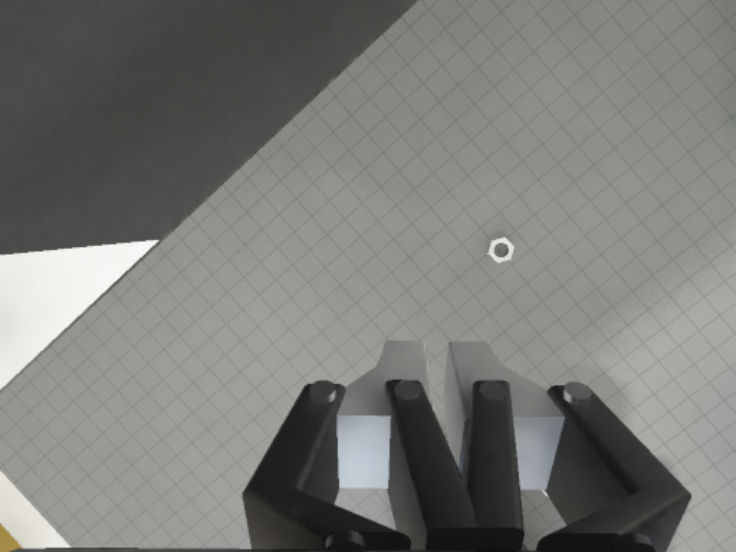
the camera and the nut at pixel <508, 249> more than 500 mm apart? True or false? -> False
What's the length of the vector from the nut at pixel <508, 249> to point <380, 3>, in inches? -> 15.0 in
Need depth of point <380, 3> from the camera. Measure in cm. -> 49.4 cm
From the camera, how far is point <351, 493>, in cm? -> 23.6 cm
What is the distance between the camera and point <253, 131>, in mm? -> 535 mm
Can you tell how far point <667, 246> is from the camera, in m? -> 0.212 m
